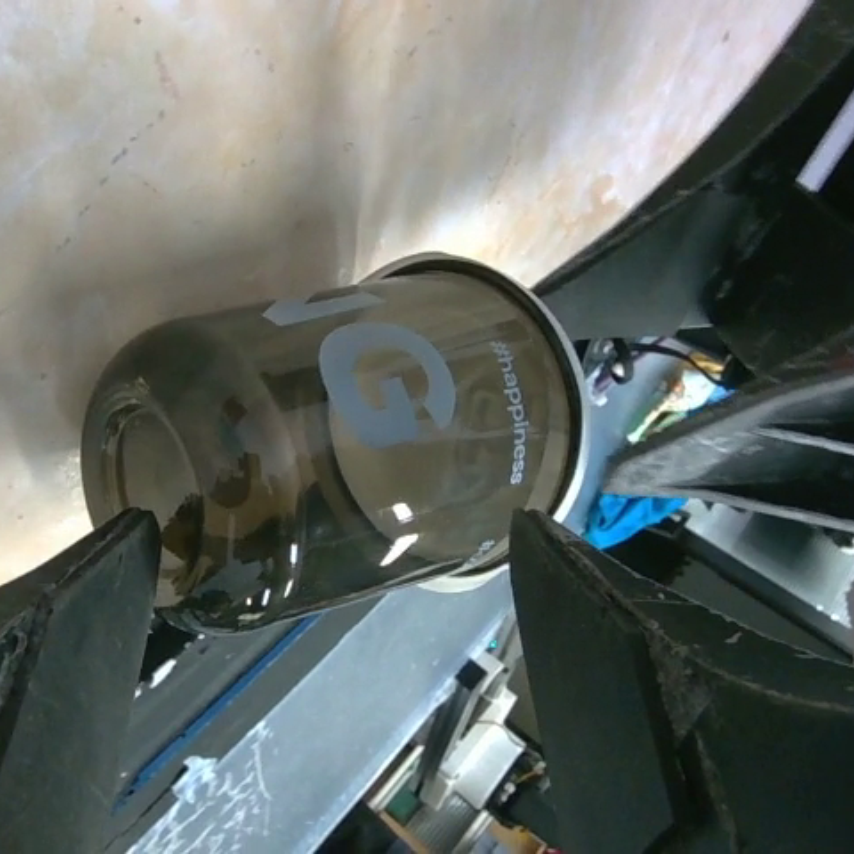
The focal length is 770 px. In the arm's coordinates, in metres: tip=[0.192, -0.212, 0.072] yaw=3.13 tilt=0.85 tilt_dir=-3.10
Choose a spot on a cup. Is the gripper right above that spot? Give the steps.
Cup: at (331, 427)
Where the gripper would land: (331, 526)
Error right in the picture ≈ 0.006 m
Error up in the picture ≈ 0.020 m
Picture right, in the arm's axes = (cos(yaw), sin(yaw)) = (cos(3.13), sin(3.13)) = (-1.000, 0.012)
Picture up, in the arm's axes = (-sin(yaw), cos(yaw)) = (-0.012, -1.000)
Move = error right × picture right + error up × picture up = 0.006 × (-1.000, 0.012) + 0.020 × (-0.012, -1.000) = (-0.006, -0.020) m
Target = tip + move = (0.192, -0.212) + (-0.006, -0.020) = (0.186, -0.232) m
Length of the move = √((-0.006)² + (-0.020)²) = 0.021 m
Lined up (within 0.02 m)? 0.021 ≥ 0.02, so no
